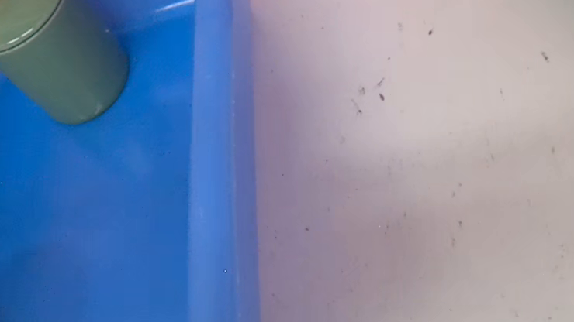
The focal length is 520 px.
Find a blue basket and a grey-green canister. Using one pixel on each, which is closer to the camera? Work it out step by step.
Blue basket: at (36, 238), depth ≈ 38.3 cm
Grey-green canister: at (36, 29), depth ≈ 34.7 cm
Depths: 34.7 < 38.3
Closer to the camera: grey-green canister
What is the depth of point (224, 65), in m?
0.223
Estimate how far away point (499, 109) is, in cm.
30.9
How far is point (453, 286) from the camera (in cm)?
27.6
